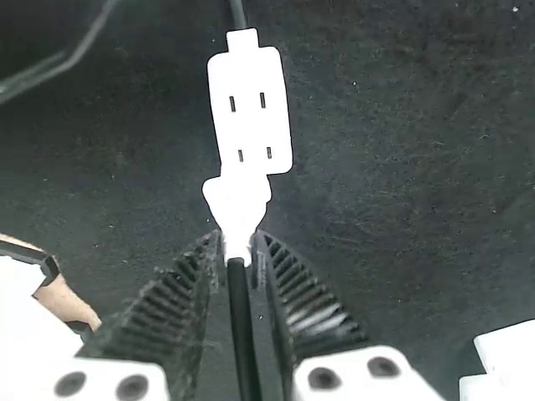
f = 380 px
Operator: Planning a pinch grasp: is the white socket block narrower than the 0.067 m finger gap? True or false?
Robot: true
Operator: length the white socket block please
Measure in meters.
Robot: approx. 0.056 m
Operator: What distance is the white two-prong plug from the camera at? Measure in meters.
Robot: approx. 0.138 m
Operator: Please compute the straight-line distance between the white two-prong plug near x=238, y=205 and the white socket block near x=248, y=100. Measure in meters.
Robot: approx. 0.039 m
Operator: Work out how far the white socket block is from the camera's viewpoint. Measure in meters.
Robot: approx. 0.142 m
